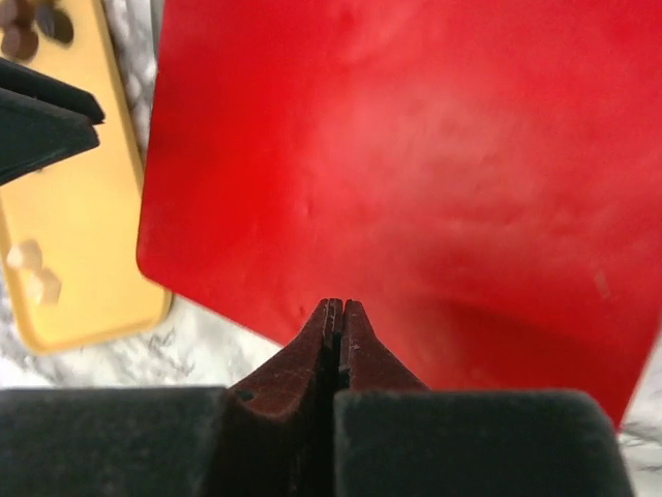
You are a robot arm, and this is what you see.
camera range to the point at [94, 368] - 16.4 inches
the point at [114, 315] distance to camera - 15.2 inches
the point at [189, 288]-to-point at [87, 346] depth gap - 7.0 inches
the point at [618, 105]/the point at [136, 54] farther from lens - The point at [136, 54]
the point at [609, 360] camera range - 5.5 inches
the point at [114, 315] → the point at [87, 346] length - 2.3 inches
